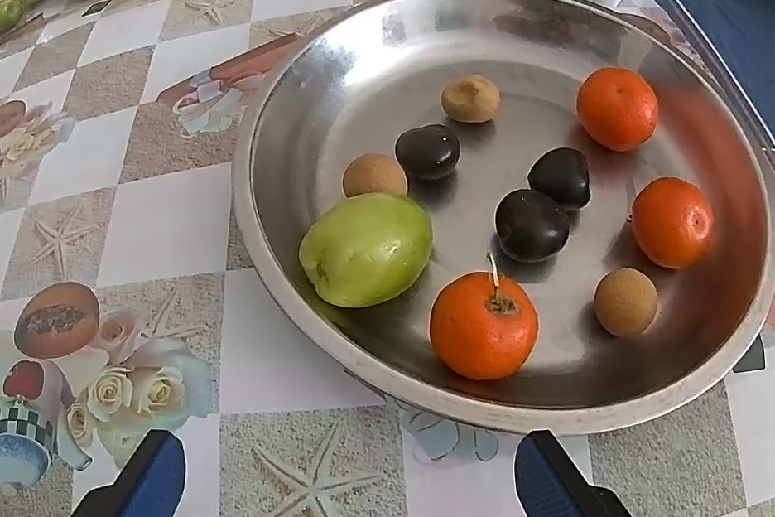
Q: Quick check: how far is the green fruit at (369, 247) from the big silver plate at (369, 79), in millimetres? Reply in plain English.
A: About 122 millimeters.
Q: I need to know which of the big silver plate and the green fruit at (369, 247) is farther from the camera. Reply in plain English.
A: Probably the big silver plate.
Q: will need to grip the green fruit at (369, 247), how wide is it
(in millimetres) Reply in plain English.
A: The green fruit at (369, 247): about 46 millimeters.
